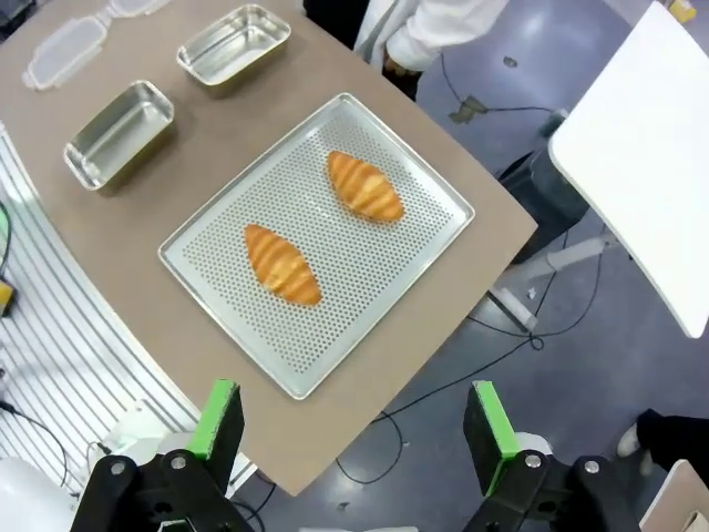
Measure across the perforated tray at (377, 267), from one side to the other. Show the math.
Actual size ≈ 31.1 cm
Edge pixels: (244, 170), (389, 309)
Apparent size = √((389 − 244)² + (309 − 170)²) = 201 px
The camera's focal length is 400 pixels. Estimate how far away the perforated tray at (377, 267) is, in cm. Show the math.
Depth = focal length × actual size ÷ apparent size = 400 × 31.1 ÷ 201 = 61.9 cm
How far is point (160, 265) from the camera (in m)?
0.558
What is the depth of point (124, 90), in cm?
53.9
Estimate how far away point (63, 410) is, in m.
0.601
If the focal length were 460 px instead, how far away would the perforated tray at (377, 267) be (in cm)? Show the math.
Depth = focal length × actual size ÷ apparent size = 460 × 31.1 ÷ 201 = 71.2 cm
